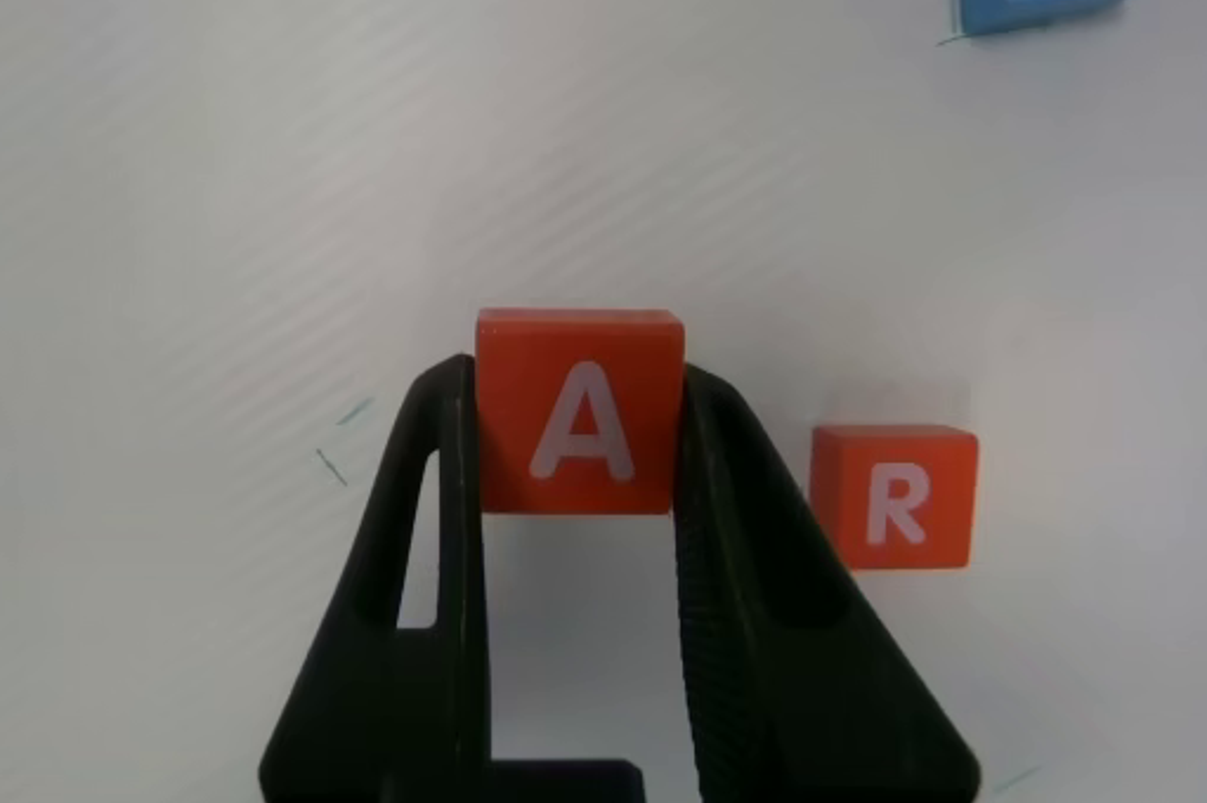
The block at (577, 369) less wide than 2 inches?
yep
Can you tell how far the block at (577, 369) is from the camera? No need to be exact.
I'd estimate 11 centimeters.
